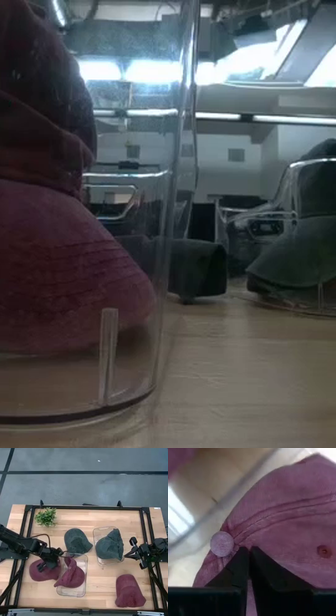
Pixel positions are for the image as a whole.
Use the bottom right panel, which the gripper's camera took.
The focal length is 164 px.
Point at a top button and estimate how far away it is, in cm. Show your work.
Location: (221, 543)
Opposite edges: (222, 531), (222, 557)
Apparent size = 557 − 531 = 26 px
True size ≈ 1.7 cm
Depth = focal length × true size / apparent size = 164 × 1.7 / 26 = 10.7 cm
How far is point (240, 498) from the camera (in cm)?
16.9
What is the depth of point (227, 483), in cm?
17.3
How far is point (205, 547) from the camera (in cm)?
16.8
